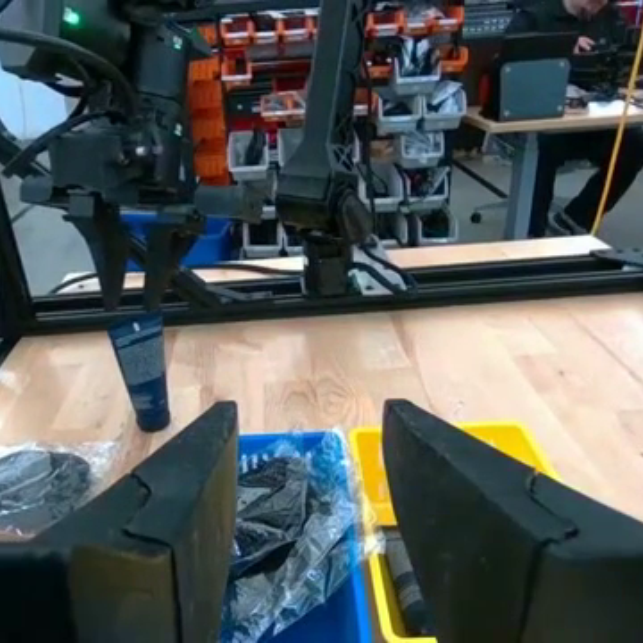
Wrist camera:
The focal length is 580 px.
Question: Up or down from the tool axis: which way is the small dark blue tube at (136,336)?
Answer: down

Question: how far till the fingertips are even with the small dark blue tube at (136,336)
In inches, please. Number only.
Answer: 12.6

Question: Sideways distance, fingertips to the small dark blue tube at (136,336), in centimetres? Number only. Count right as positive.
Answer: -10.1

